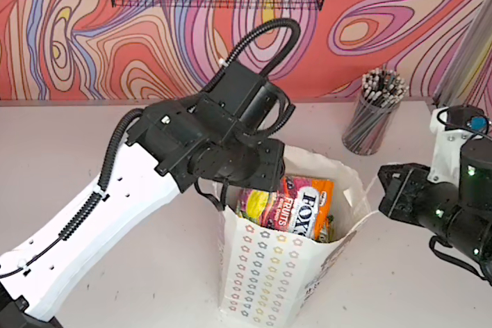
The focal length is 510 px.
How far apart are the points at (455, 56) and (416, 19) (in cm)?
15.7
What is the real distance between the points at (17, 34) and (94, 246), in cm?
79.2
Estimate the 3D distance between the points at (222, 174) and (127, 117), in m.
0.144
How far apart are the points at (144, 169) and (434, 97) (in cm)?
105.7
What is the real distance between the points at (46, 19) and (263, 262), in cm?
70.5
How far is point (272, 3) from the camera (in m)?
1.087
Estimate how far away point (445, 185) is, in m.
0.565
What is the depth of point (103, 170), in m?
0.477
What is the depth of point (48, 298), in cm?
45.8
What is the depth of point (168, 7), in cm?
109.3
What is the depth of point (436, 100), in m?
1.278
